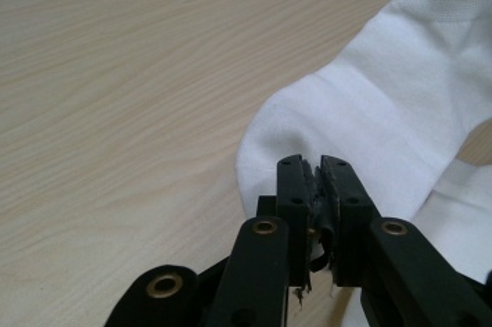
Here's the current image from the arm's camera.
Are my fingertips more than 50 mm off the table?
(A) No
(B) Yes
(B) Yes

